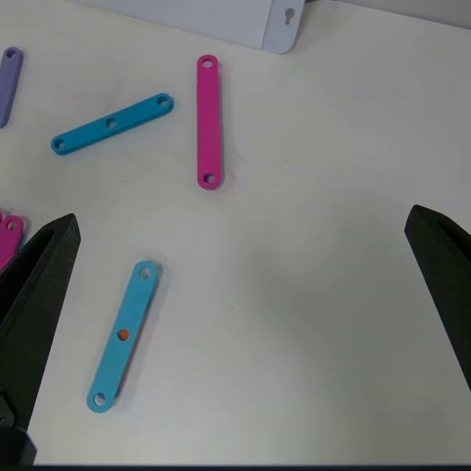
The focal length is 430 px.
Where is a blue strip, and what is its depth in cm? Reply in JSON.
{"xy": [104, 391], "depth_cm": 31.8}
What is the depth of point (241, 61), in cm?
39.6
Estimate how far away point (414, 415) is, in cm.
30.3
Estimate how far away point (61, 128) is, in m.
0.398
